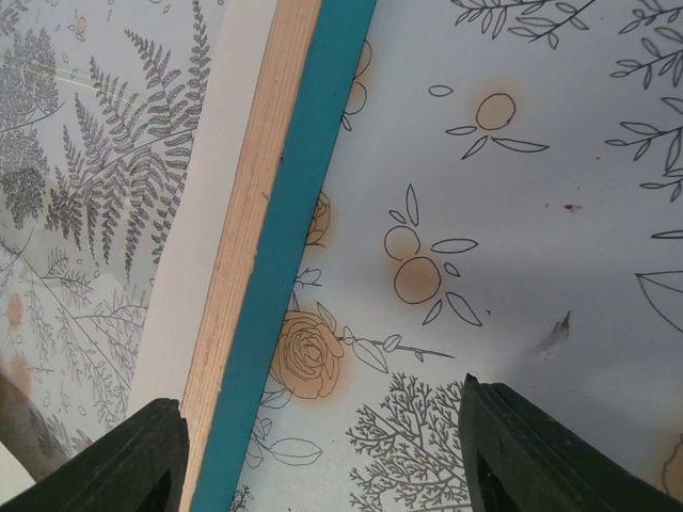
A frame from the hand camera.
### Looking at this photo, what's the depth of pixel [433, 272] in centimetres? Answer in JSON.
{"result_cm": 11.2}

### Straight-line distance, pixel [513, 268] to pixel [561, 186] in centimetres? Answer in JSON.
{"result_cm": 1.9}

### distance camera pixel [513, 268]
(Unit: centimetres) Answer in JSON.
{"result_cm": 10.2}

### Compared with pixel [47, 453], is pixel [439, 178] closer to the camera? Answer in JSON.
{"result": true}

### Estimate the camera's range to pixel [561, 186]. (Unit: centimetres) Answer in JSON.
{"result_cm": 9.6}

